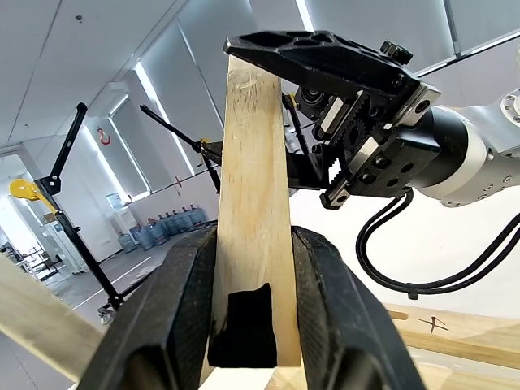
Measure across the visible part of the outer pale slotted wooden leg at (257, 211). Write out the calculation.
Physical size: about 2.7 cm
Opposite edges: (218, 214), (288, 209)
Apparent size = sqrt((288 - 218)^2 + (214 - 209)^2) = 70 px
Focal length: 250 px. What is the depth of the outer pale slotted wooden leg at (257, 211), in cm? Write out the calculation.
Distance from the camera = focal length * physical size / apparent size = 250 * 2.7 / 70 = 9.6 cm
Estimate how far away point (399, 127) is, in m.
0.129
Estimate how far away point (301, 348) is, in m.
0.075
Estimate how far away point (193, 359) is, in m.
0.062
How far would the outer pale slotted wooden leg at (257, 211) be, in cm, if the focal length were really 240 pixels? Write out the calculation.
Distance from the camera = focal length * physical size / apparent size = 240 * 2.7 / 70 = 9.3 cm
